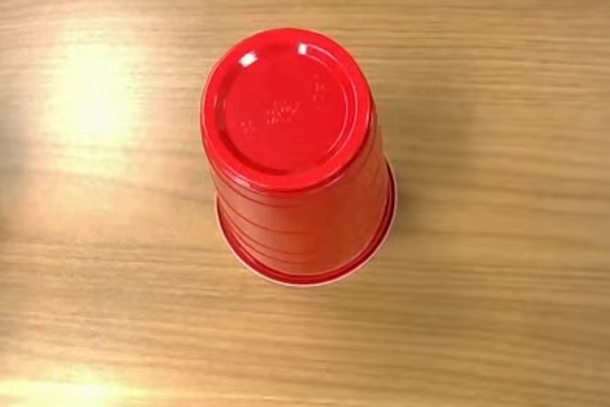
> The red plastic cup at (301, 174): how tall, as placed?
115 mm.
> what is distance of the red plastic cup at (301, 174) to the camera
212 mm.
